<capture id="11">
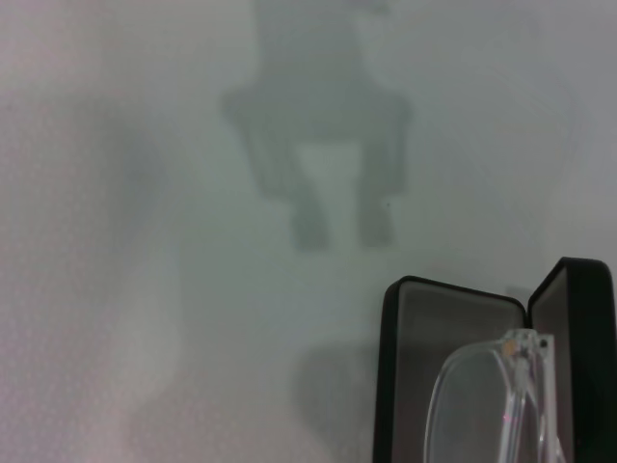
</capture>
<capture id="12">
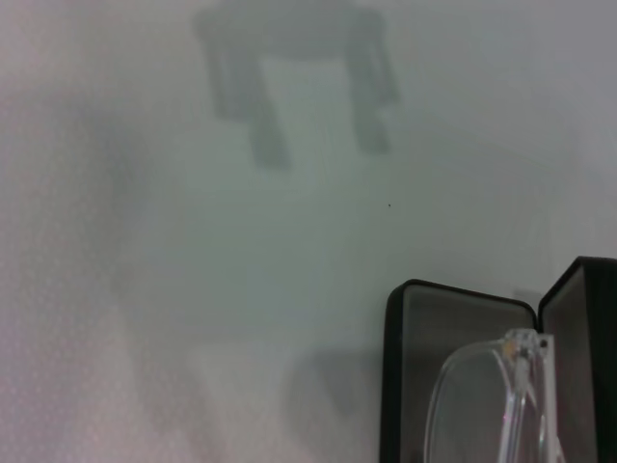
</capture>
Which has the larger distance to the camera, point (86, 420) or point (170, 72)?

point (170, 72)

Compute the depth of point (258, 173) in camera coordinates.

approx. 10.3in

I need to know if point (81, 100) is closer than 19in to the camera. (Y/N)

Y

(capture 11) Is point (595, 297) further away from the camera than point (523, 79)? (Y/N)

N

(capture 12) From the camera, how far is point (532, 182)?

approx. 12.2in

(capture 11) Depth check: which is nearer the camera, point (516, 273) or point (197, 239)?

point (197, 239)

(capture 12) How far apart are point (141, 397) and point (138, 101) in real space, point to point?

approx. 4.9in

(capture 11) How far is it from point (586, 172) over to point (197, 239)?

approx. 8.9in

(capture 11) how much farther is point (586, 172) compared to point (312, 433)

approx. 3.7in

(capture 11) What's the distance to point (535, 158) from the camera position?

approx. 13.0in

